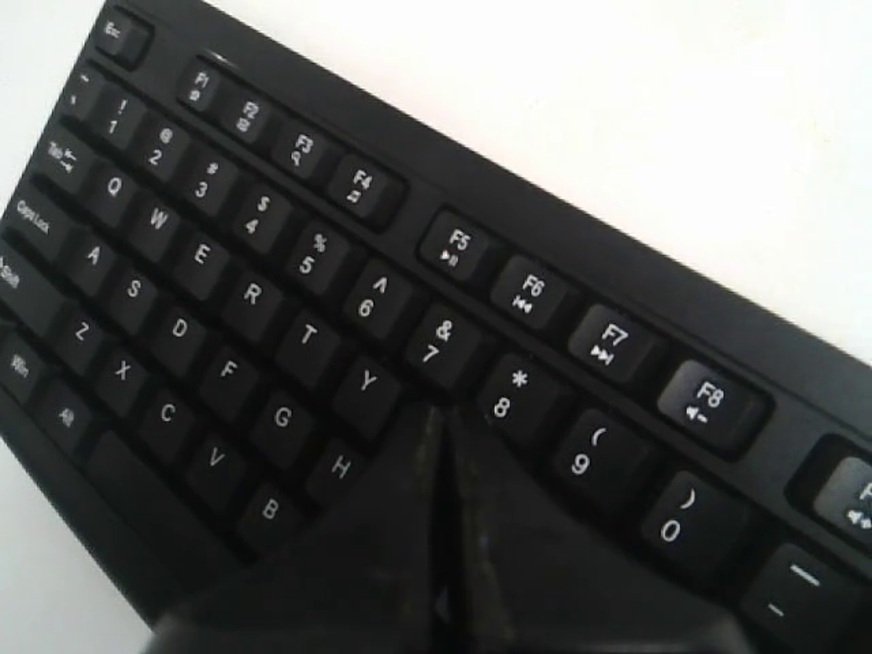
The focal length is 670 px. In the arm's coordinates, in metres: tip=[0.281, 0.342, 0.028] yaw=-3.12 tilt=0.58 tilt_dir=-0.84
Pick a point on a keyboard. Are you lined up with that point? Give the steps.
Keyboard: at (252, 262)
Where the gripper would land: (478, 471)
Error right in the image ≈ -0.061 m
Error up in the image ≈ 0.045 m
Image right, in the arm's axes = (cos(yaw), sin(yaw)) = (cos(-3.12), sin(-3.12)) = (-1.000, -0.022)
Image up, in the arm's axes = (-sin(yaw), cos(yaw)) = (0.022, -1.000)
Move = error right * image right + error up * image up = -0.061 * (-1.000, -0.022) + 0.045 * (0.022, -1.000) = (0.062, -0.044) m
Goal = tip + move = (0.281, 0.342) + (0.062, -0.044) = (0.343, 0.298) m
Length of the move = sqrt(0.062^2 + (-0.044)^2) = 0.076 m
Lined up (within 0.02 m)? 0.076 >= 0.02, so no
